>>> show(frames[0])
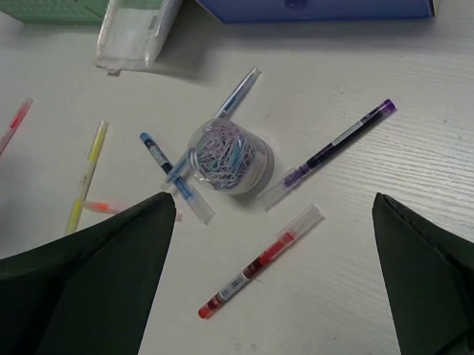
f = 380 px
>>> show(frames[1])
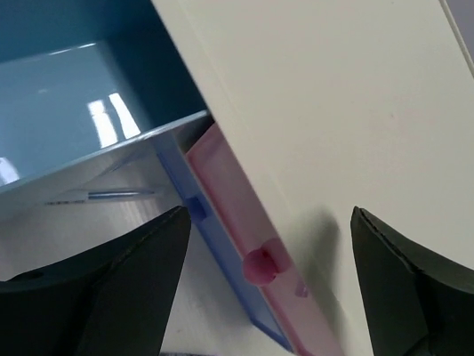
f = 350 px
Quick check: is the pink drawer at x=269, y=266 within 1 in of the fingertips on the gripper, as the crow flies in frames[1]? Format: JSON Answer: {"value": false}
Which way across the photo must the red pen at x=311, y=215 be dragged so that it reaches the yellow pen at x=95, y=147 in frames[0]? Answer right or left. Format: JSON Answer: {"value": "left"}
